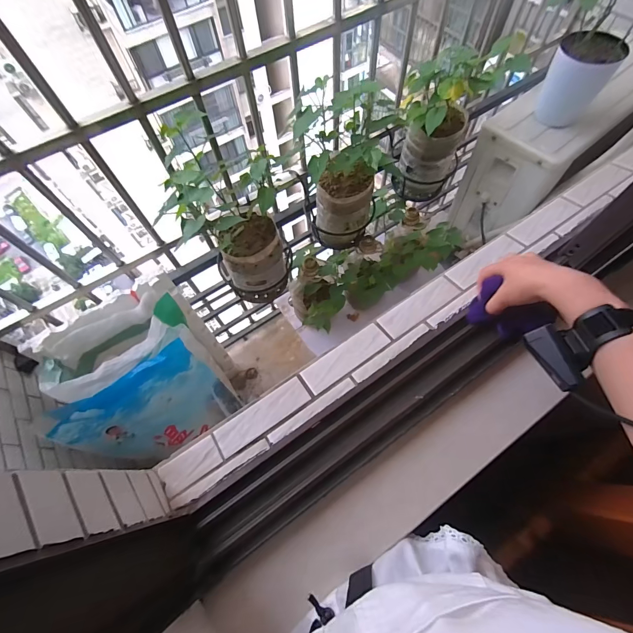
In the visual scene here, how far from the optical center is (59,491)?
0.907 ft

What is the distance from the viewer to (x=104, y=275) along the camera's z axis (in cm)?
86.0

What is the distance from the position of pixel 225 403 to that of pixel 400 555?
0.72 m

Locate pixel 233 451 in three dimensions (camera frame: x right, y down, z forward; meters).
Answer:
(-0.114, 0.186, 0.455)

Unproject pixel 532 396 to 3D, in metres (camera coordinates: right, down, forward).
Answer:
(0.288, 0.106, 0.439)

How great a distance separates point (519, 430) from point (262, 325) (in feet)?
3.92

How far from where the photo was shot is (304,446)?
0.45 metres

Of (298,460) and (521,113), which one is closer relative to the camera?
(298,460)

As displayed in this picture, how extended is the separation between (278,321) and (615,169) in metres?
1.21

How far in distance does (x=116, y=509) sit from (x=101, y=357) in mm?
751

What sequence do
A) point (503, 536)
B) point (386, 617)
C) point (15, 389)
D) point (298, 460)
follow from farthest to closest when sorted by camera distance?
point (15, 389)
point (503, 536)
point (298, 460)
point (386, 617)

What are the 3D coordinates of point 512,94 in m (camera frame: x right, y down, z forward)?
(0.753, -0.851, 1.265)

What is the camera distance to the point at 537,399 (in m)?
0.44

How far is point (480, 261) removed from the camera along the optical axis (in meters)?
0.58

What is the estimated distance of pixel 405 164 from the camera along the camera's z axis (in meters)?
1.08

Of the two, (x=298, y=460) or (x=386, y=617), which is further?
(x=298, y=460)

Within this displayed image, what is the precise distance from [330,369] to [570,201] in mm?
559

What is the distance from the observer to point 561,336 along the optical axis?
1.171ft

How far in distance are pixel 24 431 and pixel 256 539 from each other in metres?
0.70

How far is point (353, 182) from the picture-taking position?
87.9cm

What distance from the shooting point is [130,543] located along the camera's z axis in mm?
299

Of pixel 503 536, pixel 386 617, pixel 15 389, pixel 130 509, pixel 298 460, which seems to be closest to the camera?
pixel 386 617

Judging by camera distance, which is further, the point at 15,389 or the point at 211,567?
the point at 15,389
